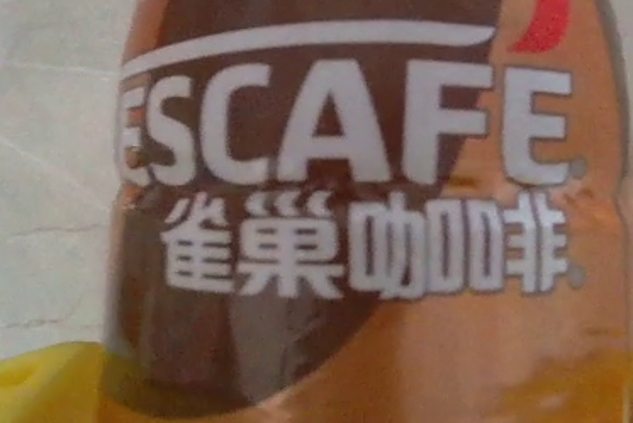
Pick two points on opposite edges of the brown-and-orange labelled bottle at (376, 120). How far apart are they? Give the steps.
Physical size ≈ 5.6 cm
Edge pixels: (119, 120), (627, 120)
Apparent size = 627 − 119 = 508 px
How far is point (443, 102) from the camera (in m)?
0.062
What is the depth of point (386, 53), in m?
0.063
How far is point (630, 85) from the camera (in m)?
0.100
